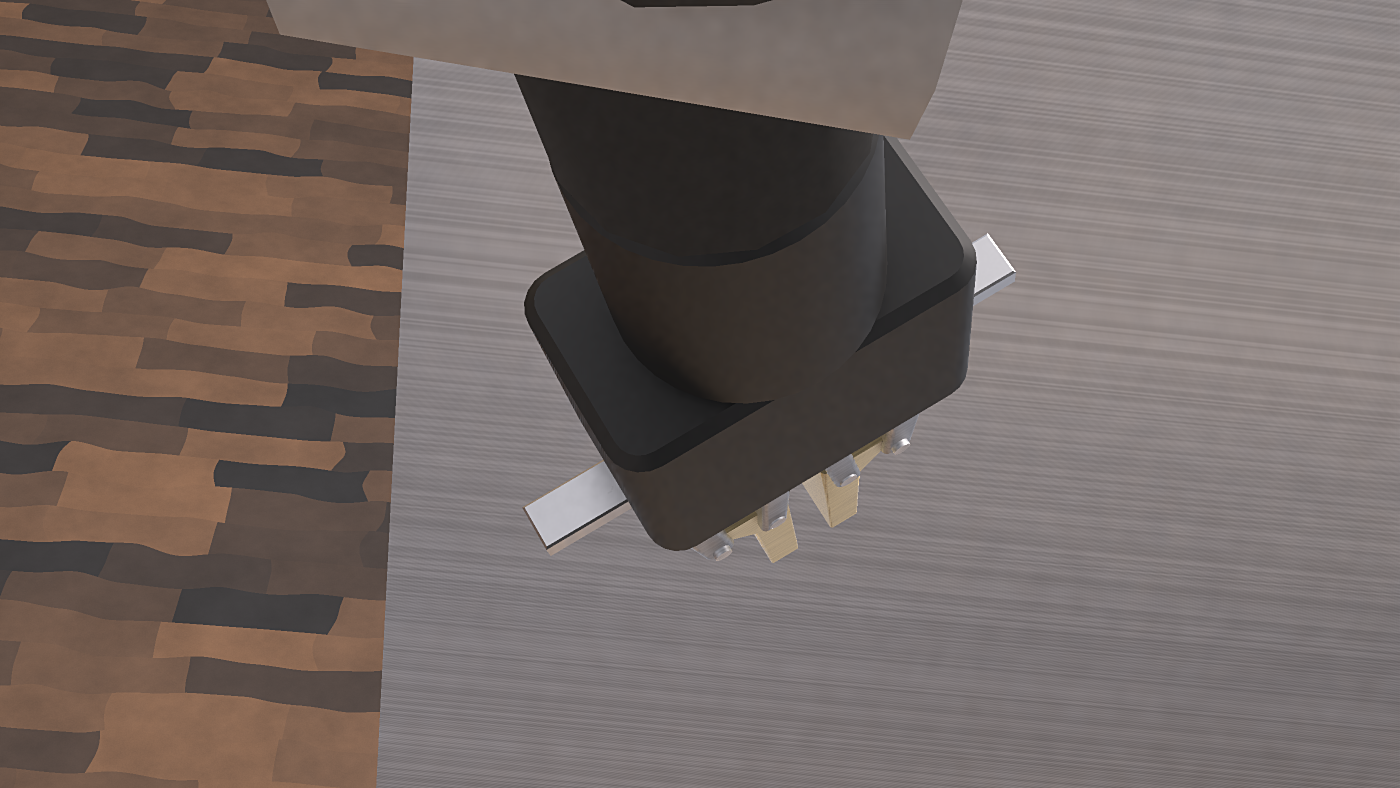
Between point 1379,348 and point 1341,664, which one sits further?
point 1341,664

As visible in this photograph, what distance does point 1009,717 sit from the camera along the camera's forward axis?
2.692 feet

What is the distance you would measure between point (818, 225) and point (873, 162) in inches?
0.55

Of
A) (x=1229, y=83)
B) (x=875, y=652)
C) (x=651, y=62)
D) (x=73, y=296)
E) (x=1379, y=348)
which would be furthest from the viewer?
(x=73, y=296)

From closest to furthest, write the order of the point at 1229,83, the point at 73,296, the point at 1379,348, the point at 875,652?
the point at 1229,83, the point at 1379,348, the point at 875,652, the point at 73,296

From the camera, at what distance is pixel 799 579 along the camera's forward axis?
2.498ft

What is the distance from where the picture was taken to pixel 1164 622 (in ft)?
2.571

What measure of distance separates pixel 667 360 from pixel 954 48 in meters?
0.333

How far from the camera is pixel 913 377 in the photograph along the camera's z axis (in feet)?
1.160

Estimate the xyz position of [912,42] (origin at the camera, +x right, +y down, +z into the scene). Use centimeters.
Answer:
(2.2, -3.6, 18.3)

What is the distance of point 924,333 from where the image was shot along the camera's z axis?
33.5 centimetres

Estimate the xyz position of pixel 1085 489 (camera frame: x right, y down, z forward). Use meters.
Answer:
(0.158, 0.039, 0.733)

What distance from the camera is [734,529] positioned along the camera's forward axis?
423 mm

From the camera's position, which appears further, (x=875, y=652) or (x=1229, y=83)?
(x=875, y=652)

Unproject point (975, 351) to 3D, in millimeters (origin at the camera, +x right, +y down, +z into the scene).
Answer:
(106, -16, 687)

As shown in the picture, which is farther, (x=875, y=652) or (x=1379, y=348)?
(x=875, y=652)

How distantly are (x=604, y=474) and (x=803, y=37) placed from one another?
20.7 cm

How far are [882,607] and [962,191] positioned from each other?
0.212 m

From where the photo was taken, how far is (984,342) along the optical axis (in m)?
0.684

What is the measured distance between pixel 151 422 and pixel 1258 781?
127.7cm

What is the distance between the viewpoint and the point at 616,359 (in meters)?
0.325

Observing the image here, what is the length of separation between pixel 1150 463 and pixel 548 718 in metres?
0.292

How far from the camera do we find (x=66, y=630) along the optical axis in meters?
1.588
